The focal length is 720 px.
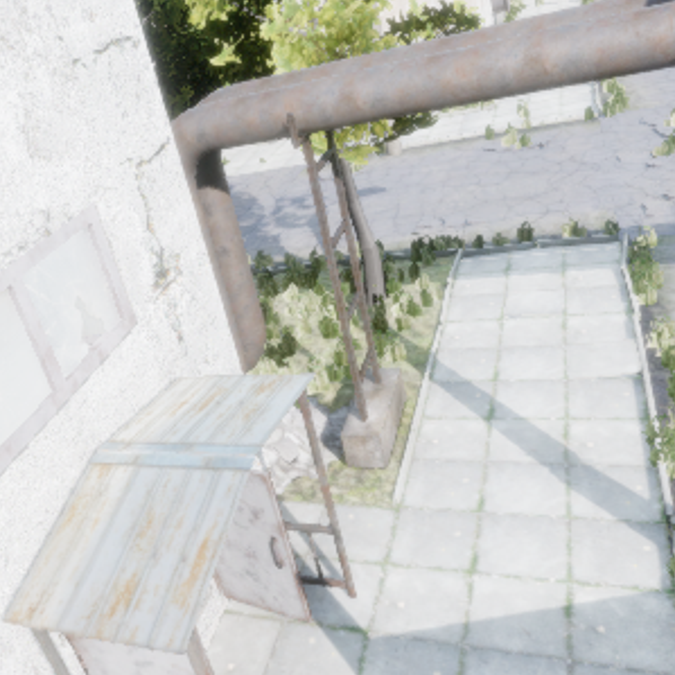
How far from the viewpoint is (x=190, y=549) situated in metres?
5.26

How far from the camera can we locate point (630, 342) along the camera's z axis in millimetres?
12249

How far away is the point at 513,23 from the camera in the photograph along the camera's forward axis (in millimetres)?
8504

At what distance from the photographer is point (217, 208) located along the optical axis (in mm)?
10294

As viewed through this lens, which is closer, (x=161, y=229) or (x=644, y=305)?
(x=161, y=229)

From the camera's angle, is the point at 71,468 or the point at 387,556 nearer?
the point at 71,468

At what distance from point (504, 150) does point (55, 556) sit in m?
19.4

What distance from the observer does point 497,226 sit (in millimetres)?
17462

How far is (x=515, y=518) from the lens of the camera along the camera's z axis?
944cm

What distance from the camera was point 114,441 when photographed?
21.2 feet

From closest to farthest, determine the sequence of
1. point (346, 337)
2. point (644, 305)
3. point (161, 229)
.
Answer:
1. point (161, 229)
2. point (346, 337)
3. point (644, 305)

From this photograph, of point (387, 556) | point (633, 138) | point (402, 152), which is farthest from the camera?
point (402, 152)

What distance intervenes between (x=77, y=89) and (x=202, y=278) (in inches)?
111

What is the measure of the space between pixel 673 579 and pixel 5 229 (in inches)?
298

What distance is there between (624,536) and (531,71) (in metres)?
5.24

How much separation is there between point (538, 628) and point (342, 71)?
263 inches

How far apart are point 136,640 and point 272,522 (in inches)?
116

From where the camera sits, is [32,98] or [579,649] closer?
[32,98]

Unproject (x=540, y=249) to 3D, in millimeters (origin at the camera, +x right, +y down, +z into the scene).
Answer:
(4011, -1816, 15986)

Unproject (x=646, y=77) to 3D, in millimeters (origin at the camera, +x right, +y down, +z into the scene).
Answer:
(9632, -8379, 25667)

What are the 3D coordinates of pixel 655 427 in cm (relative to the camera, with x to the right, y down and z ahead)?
(399, 118, 1030)

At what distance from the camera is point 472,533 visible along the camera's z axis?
366 inches

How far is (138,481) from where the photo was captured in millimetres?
5898
